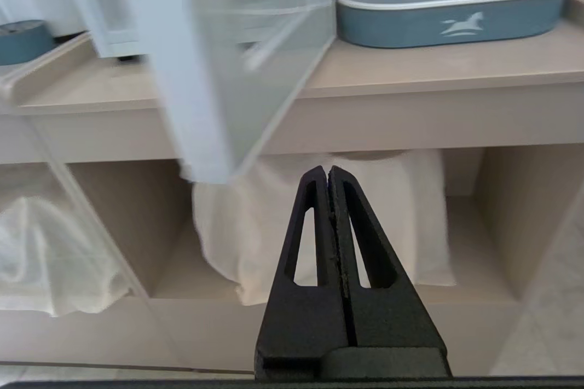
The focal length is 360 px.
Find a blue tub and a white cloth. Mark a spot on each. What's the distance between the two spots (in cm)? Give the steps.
Blue tub: pixel (380, 23), depth ≈ 51.4 cm
White cloth: pixel (242, 208), depth ≈ 73.4 cm
Gap across the image ≈ 36.2 cm
Depth gap = 73.4 - 51.4 = 22.0 cm
Distance = √(gap across the image² + depth gap²) = √(36.2² + 22.0²) = 42.4 cm
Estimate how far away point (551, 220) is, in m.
0.632
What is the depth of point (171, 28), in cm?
20.8
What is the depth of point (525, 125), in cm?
47.4
